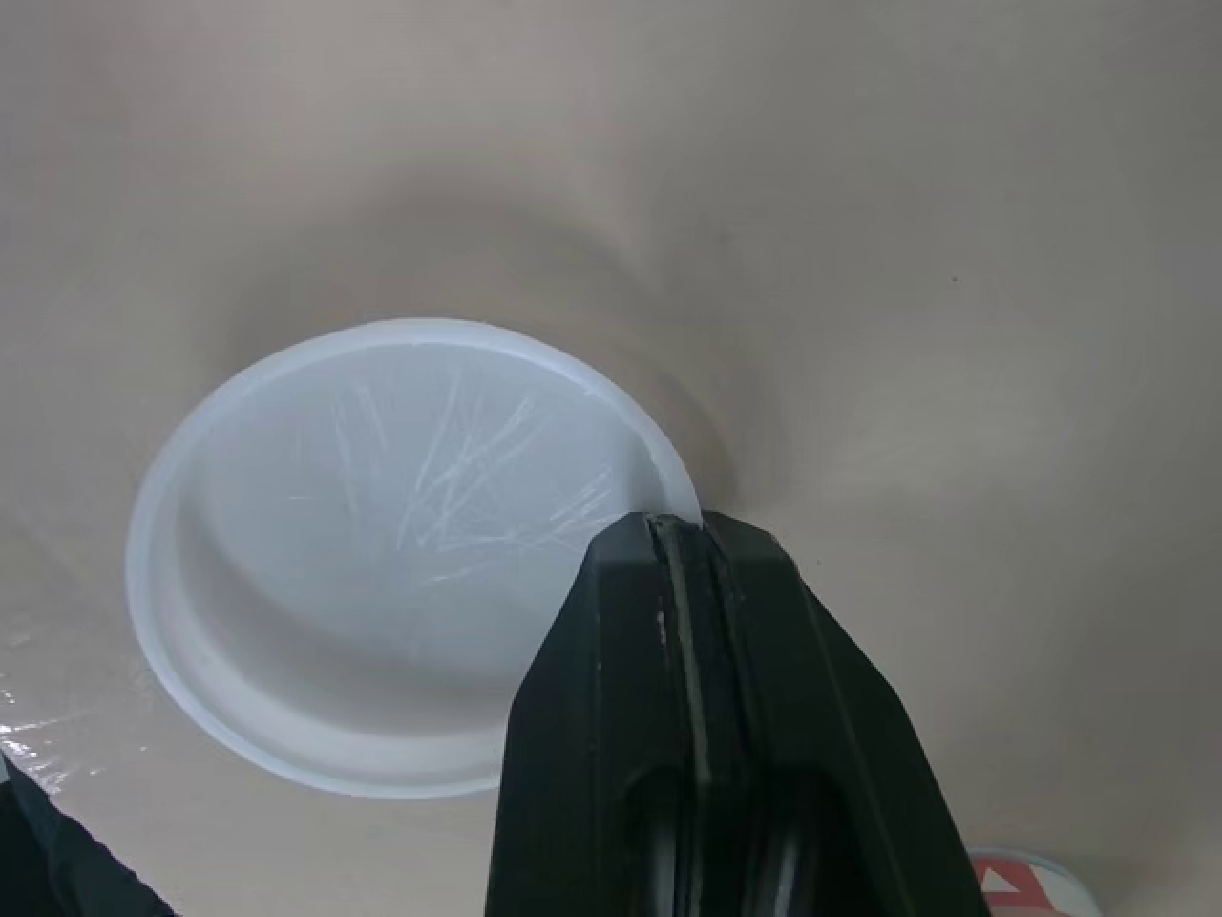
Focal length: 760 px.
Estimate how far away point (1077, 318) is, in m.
0.095
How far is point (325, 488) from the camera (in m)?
0.096
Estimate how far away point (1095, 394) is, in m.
0.099
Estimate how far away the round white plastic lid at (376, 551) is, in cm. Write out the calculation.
Actual size ~ 6.7 cm
Edges: (229, 746), (537, 342)
Size in the image = sqrt((537 - 229)**2 + (746 - 342)**2) = 508 px
Distance = focal length * actual size / size in the image = 760 * 6.7 / 508 = 10.0 cm
